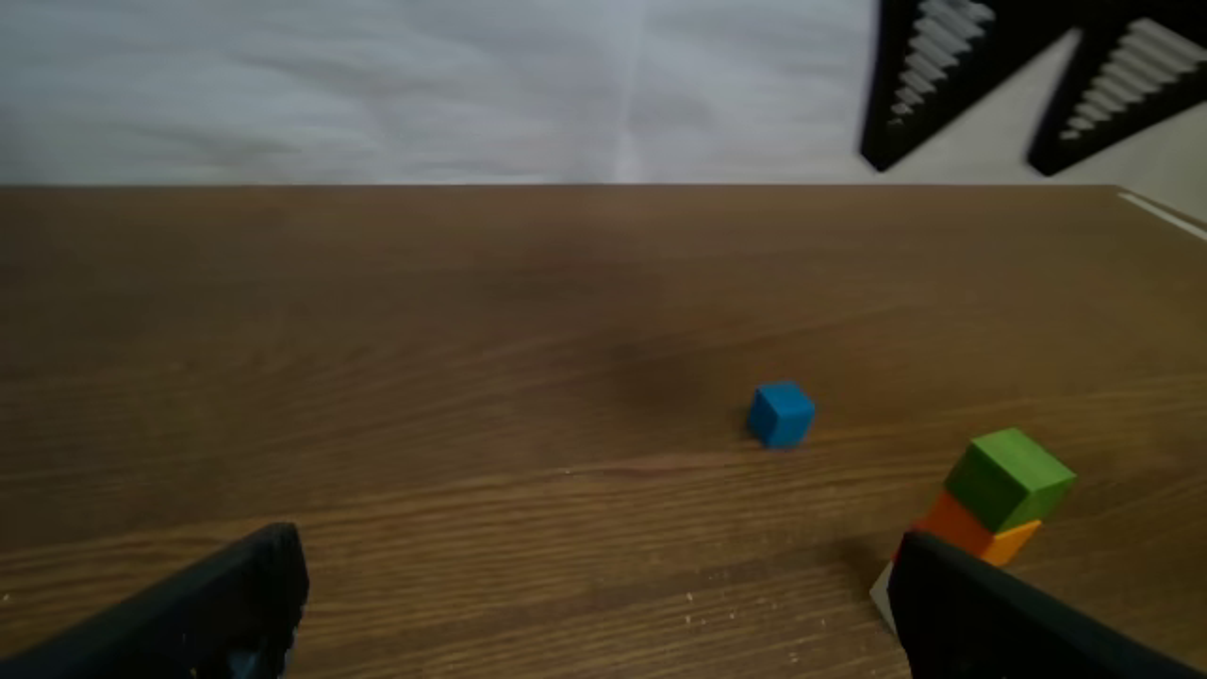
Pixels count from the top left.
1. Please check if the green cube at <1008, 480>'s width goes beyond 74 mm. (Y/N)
N
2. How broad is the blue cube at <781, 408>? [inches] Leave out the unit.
1.4
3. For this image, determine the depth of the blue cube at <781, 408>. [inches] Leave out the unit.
14.0
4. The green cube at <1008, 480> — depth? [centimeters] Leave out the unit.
22.8
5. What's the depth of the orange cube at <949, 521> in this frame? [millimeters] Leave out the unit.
255
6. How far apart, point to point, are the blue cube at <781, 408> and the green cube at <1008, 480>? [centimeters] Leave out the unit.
13.7
